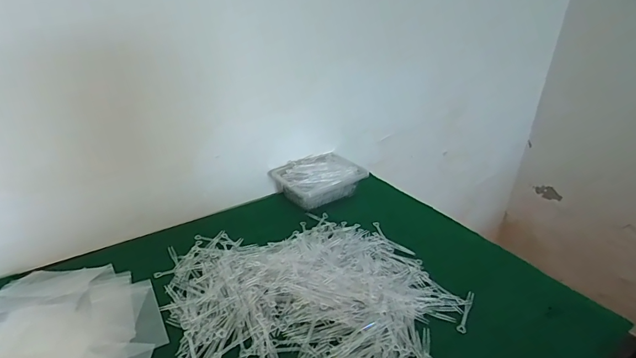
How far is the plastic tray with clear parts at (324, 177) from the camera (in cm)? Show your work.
Edge pixels: (284, 194), (362, 167)
Real size: about 17.8 cm
Apparent size = sqrt((362 - 284)^2 + (194 - 167)^2) = 83 px
Focal length: about 400 px
Distance from the camera = focal length * real size / apparent size = 400 * 17.8 / 83 = 85.8 cm
